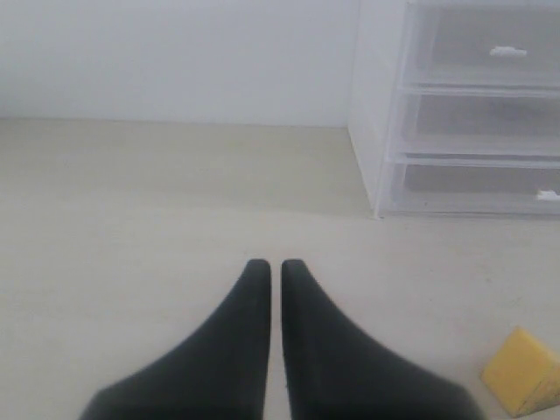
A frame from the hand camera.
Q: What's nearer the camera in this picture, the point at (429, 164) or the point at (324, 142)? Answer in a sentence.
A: In the comparison between the point at (429, 164) and the point at (324, 142), the closer to the camera is the point at (429, 164).
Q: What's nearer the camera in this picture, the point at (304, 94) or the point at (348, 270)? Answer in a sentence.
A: The point at (304, 94) and the point at (348, 270) differ in depth, and the closer of them is the point at (348, 270).
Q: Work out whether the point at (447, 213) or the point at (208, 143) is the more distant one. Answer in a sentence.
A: Given the point at (447, 213) and the point at (208, 143), the farther one from the lens is the point at (208, 143).
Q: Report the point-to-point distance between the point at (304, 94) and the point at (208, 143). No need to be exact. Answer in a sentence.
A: The estimated distance from the point at (208, 143) to the point at (304, 94) is 16 centimetres.
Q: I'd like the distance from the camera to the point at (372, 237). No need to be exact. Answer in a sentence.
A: Seen from the camera, the point at (372, 237) lies at a depth of 44 centimetres.
